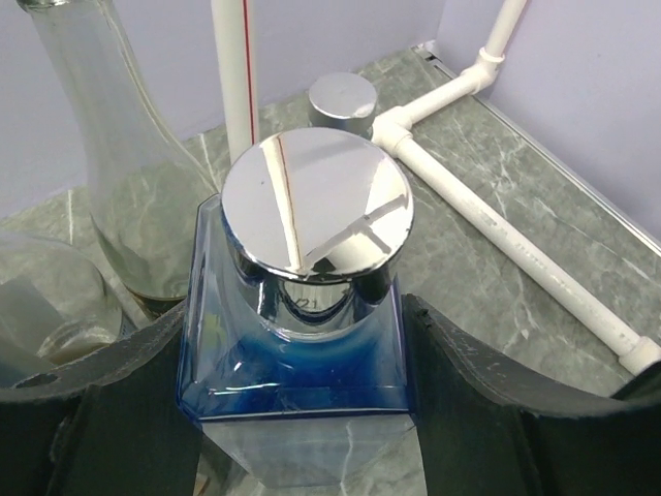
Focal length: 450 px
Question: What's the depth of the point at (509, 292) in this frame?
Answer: 0.436 meters

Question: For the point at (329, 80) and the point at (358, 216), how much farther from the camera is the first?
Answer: 0.122 meters

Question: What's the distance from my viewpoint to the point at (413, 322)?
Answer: 0.116 meters

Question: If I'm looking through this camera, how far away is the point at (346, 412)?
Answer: 0.102 meters

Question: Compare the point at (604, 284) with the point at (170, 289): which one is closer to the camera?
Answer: The point at (170, 289)

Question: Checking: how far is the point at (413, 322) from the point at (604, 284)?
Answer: 0.422 meters

